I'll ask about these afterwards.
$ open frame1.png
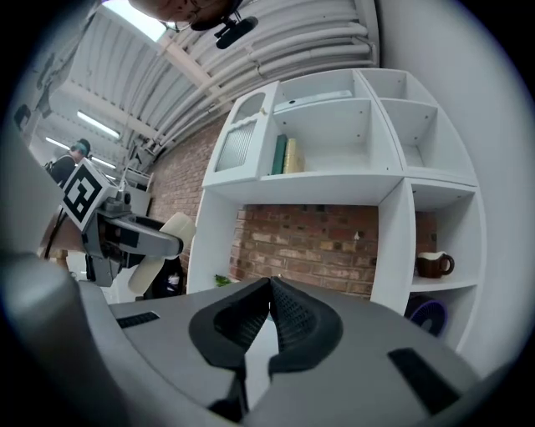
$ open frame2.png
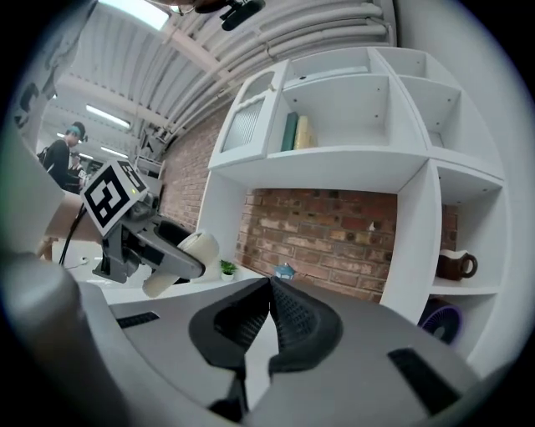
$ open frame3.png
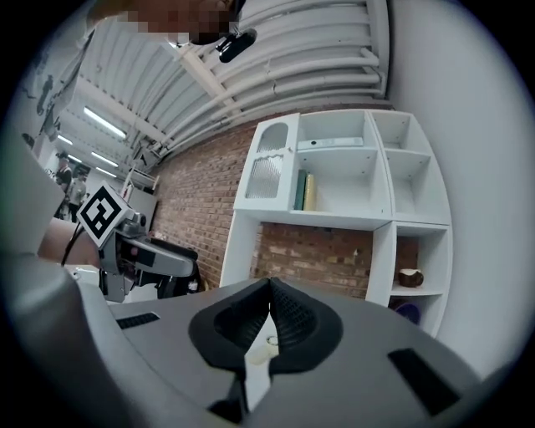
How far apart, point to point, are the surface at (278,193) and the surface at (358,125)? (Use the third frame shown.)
Best guess: 0.730 m.

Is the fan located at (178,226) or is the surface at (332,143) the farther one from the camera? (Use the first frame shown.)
The surface at (332,143) is the farther one.

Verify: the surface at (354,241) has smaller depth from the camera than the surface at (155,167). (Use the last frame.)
Yes.

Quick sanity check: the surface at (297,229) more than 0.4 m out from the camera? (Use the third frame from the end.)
Yes.

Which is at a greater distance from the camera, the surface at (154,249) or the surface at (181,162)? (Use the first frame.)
That would be the surface at (181,162).

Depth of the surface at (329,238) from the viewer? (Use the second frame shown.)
0.527 m or so.

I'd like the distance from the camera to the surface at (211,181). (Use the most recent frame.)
I'd say 1.430 m.

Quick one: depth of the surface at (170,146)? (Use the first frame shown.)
I'd say 2.396 m.

